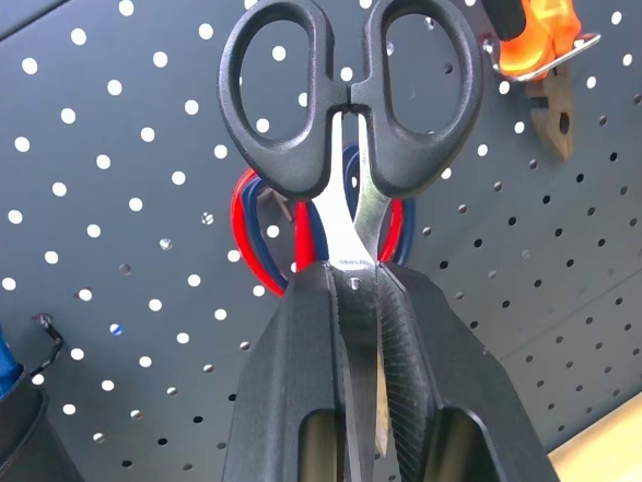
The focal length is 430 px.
Work out how far the black-handled scissors located at (x=322, y=114) is from the camera's viewpoint. Answer in mm. Leave out the unit. 100
Work out how far the hanging red-handled scissors located at (x=257, y=245) is from the camera's viewpoint. Answer in mm. Leave out the unit. 208
Work out how far the surface at (x=308, y=128) is from the camera's viewpoint. Answer in mm. Leave out the unit. 100
Work out how far the surface at (x=54, y=20) is from the camera's viewpoint. Answer in mm. Leave out the unit. 177
Work out how far the surface at (x=73, y=71) is from the camera's viewpoint. Answer in mm. Leave out the unit. 184
